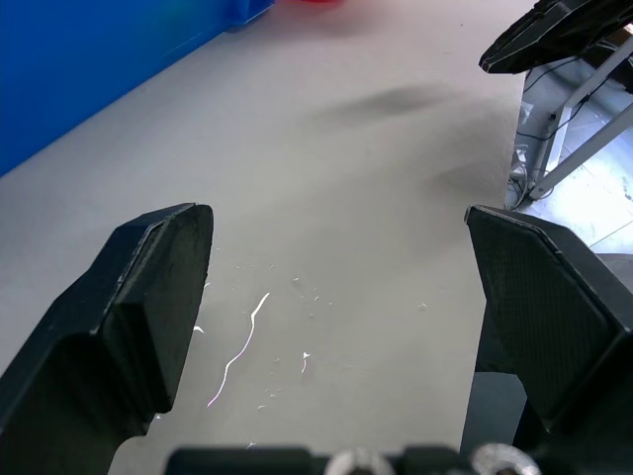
From the look of it, the point at x=466, y=379 is 5.5 inches from the camera.
From the look of it, the point at x=376, y=132 is 8.6 inches from the camera.
From the look of it, the point at x=391, y=133 is 8.7 inches from the camera.
From the look of it, the point at x=277, y=258 is 6.0 inches from the camera.
From the look of it, the point at x=465, y=86 is 10.7 inches from the camera.
From the look of it, the point at x=478, y=104 is 10.3 inches from the camera.
The z-distance from the camera to the point at x=527, y=229 is 2.9 inches.
